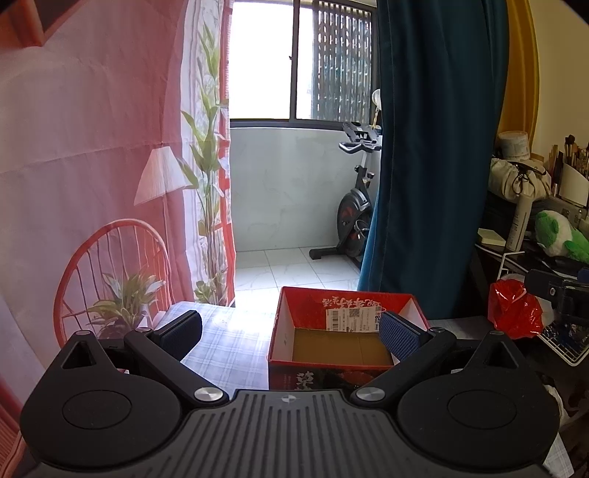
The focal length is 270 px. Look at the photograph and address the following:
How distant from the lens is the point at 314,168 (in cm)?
212.7

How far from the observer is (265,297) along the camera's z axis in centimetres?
168.6

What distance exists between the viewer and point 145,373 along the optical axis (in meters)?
0.075

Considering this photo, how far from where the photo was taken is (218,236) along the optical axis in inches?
40.67

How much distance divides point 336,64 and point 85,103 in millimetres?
2217

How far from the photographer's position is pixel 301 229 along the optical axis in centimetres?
230.2

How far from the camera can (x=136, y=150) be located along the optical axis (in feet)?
1.604

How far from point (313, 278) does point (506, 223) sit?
140.3 centimetres

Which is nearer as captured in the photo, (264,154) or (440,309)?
(440,309)

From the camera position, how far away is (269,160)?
2.035 meters

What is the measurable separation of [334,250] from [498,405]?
6.973ft

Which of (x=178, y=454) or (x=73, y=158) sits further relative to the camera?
(x=73, y=158)

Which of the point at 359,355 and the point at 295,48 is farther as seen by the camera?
the point at 295,48

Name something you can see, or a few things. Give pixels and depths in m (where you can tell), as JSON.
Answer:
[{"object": "plush toy", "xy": [557, 237]}, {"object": "red cardboard box", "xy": [305, 311], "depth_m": 0.619}, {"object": "exercise bike", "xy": [353, 217], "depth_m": 1.848}, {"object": "checked tablecloth", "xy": [228, 346], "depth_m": 0.595}, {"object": "red plastic bag", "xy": [515, 307], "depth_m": 0.443}, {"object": "white wire basket", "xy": [559, 344]}]

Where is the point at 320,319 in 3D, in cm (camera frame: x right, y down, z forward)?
(7.2, 16.7, 62.3)

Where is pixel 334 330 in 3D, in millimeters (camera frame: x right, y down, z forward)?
(106, 197, 632)

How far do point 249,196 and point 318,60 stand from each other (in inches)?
51.17

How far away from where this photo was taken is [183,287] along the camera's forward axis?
2.615 ft
